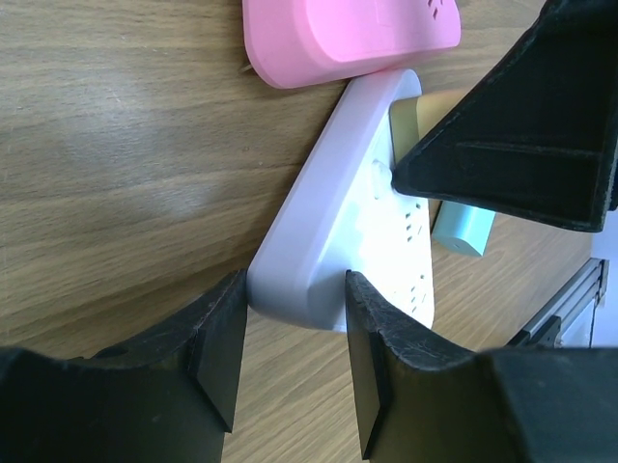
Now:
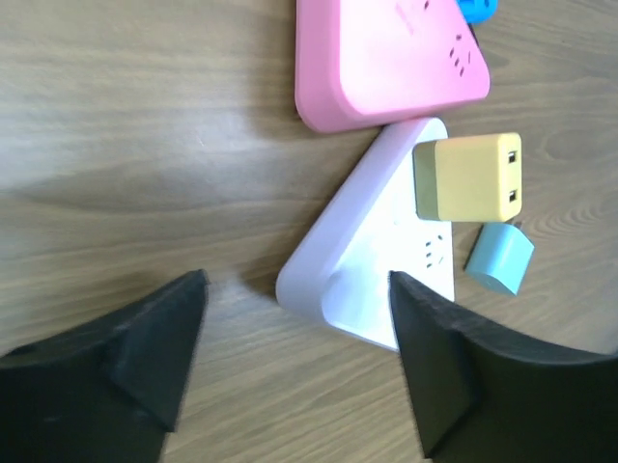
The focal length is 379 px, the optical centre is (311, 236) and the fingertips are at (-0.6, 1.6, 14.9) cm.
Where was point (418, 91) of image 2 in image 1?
[393, 35]
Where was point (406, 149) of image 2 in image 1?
[382, 107]
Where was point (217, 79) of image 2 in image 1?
[131, 8]
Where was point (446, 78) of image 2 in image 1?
[420, 20]
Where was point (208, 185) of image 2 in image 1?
[132, 155]
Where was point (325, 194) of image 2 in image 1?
[286, 161]
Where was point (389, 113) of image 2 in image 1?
[364, 62]
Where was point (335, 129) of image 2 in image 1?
[299, 83]
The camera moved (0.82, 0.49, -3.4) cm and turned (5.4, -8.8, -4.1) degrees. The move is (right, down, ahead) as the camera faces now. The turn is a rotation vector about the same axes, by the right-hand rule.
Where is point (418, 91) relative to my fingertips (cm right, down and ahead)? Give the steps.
Same point in image 1: (393, 35)
Lens distortion: small
Corrected for the turn = (393, 35) rotated by (-5.4, 8.8, 4.1) degrees = (465, 79)
Parallax in x = 465 - 418 = 47 px
Pixels from centre = 465 - 311 = 154 px
Depth = (focal length * move right - pixels from centre * move ahead) / parallax = (379 * 0.82 - 154 * (-3.4)) / 47 = (310.78 - (-523.6)) / 47 = 834.38 / 47 = 17.8 cm
Right of the camera = (x - centre x) * depth / focal length = (418 - 311) * 17.8 / 379 = 5.0 cm
Down from the camera = (y - centre y) * depth / focal length = (91 - 236) * 17.8 / 379 = -6.8 cm
From the fingertips = (right, down, depth) - fingertips = (5.0, -6.8, 17.8) - (-0.6, 1.6, 14.9) = (5.6, -8.4, 2.9) cm
Is that point where the fingertips would close? no
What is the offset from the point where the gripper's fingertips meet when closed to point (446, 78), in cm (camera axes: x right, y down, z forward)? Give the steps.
Same point in image 1: (420, 20)
Lens distortion: small
Corrected for the turn = (420, 20) rotated by (-5.4, 8.8, 4.1) degrees = (494, 64)
Parallax in x = 494 - 446 = 48 px
Pixels from centre = 494 - 311 = 183 px
Depth = (focal length * move right - pixels from centre * move ahead) / parallax = (379 * 0.82 - 183 * (-3.4)) / 48 = (310.78 - (-622.2)) / 48 = 932.98 / 48 = 19.4 cm
Right of the camera = (x - centre x) * depth / focal length = (446 - 311) * 19.4 / 379 = 6.9 cm
Down from the camera = (y - centre y) * depth / focal length = (78 - 236) * 19.4 / 379 = -8.1 cm
From the fingertips = (right, down, depth) - fingertips = (6.9, -8.1, 19.4) - (-0.6, 1.6, 14.9) = (7.5, -9.7, 4.5) cm
Is that point where the fingertips would close? no
